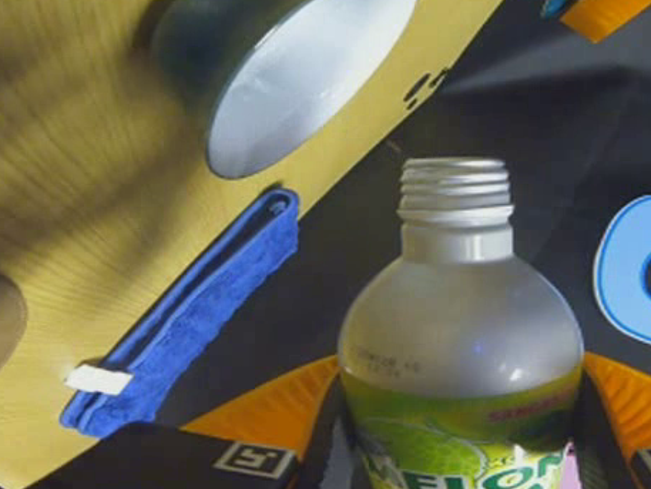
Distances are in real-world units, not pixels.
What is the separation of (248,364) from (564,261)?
1.312 ft

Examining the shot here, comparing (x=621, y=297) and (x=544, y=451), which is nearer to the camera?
(x=544, y=451)

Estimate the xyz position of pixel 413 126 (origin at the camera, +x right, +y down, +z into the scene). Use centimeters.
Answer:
(10.9, -17.0, 55.0)

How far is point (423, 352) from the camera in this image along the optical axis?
0.088 meters

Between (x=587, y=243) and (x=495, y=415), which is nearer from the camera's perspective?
(x=495, y=415)

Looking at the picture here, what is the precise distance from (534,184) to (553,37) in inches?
8.96

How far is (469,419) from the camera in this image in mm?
86

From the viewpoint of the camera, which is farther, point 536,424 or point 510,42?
point 510,42

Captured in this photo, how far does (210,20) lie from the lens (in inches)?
3.22

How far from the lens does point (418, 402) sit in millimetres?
89

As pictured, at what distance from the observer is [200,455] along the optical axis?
8.2cm

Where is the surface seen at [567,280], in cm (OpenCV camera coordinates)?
(28.5, 5.6, 48.6)

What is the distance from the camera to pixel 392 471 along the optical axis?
10.7 centimetres

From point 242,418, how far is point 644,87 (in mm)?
593

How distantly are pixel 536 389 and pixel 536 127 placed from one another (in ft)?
1.645

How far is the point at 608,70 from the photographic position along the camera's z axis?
0.449 metres

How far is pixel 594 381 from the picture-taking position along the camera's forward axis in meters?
0.097

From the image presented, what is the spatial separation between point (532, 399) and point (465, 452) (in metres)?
0.022

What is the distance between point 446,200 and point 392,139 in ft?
1.602

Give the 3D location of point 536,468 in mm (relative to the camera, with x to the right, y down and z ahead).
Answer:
(48, 68, 96)

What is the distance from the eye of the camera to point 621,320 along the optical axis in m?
0.449
